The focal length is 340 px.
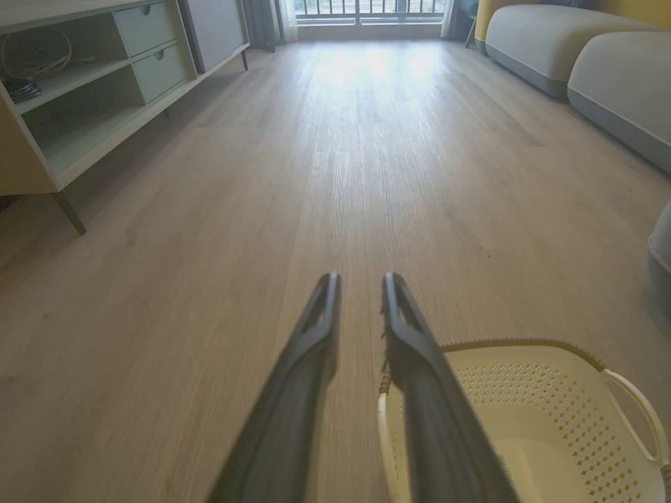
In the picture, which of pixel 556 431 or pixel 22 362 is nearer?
pixel 556 431

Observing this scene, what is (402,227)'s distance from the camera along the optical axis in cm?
92.0

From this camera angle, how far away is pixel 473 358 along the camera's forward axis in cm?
46.3

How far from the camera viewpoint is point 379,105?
1718 mm

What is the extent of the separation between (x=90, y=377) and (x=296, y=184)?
72.9 centimetres

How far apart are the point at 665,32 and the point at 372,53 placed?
2.028 m

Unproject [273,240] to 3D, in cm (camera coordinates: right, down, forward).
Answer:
(-16.2, -2.9, 92.6)

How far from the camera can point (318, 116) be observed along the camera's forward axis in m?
1.651

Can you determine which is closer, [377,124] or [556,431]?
[556,431]

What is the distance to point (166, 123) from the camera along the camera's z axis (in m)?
1.706

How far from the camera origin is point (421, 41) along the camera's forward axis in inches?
120.69

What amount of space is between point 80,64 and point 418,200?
3.782 ft

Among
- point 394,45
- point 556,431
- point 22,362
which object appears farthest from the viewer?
point 394,45

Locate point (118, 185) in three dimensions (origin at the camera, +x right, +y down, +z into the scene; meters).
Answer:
(-0.746, -0.229, 1.244)

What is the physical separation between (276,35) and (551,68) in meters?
2.435

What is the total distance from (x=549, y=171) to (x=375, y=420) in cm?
101.7

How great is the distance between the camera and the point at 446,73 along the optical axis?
215.2 centimetres

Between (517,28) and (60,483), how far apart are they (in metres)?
2.645

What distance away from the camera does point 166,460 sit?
539mm

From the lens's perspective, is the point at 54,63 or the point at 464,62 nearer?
the point at 54,63

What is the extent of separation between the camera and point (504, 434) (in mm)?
488

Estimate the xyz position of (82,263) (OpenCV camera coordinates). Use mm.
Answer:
(-642, 29, 927)

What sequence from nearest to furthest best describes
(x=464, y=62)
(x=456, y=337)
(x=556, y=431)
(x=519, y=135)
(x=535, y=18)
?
(x=556, y=431) < (x=456, y=337) < (x=519, y=135) < (x=535, y=18) < (x=464, y=62)
